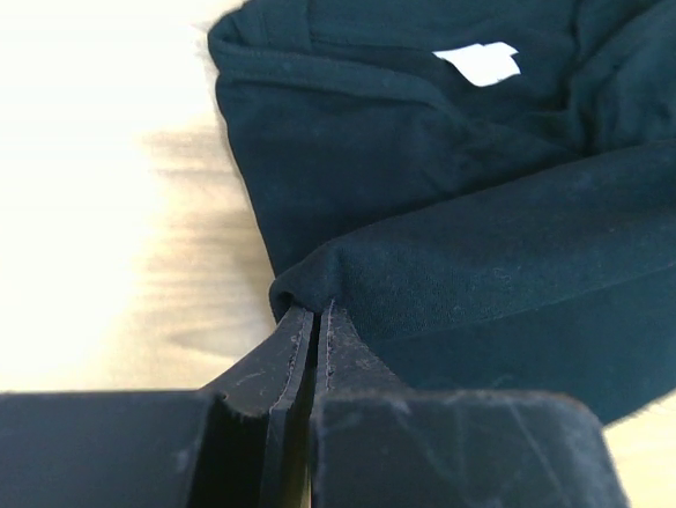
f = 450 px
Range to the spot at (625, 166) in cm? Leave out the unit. 19.2
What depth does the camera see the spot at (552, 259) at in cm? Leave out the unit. 16.1
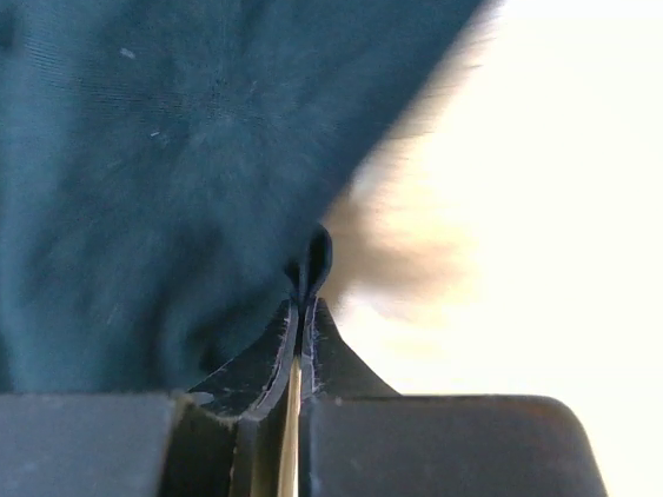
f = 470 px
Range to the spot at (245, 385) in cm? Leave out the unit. 8.0
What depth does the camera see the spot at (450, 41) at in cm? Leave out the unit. 12.0
